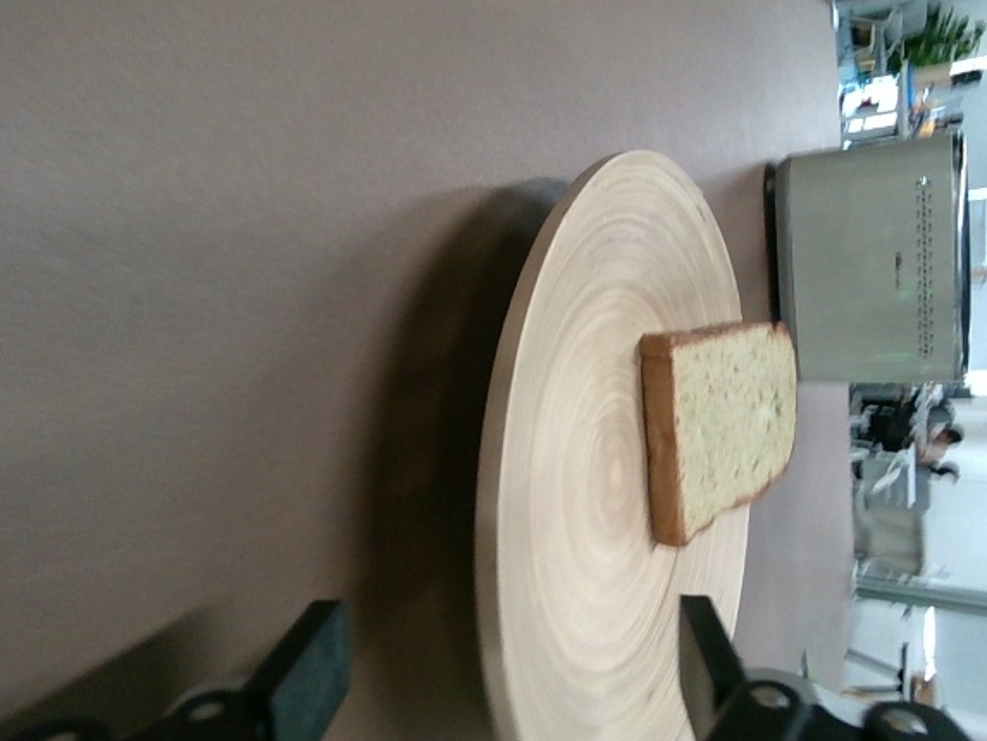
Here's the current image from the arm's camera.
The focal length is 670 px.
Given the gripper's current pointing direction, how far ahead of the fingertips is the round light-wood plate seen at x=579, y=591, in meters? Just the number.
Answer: 0.101
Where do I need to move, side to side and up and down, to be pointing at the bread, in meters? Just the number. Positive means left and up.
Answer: -0.099, 0.037
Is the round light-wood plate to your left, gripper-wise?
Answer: no
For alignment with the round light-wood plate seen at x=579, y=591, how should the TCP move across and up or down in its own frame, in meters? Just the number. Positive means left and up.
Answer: -0.019, -0.037
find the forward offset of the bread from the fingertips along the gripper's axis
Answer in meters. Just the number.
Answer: 0.201
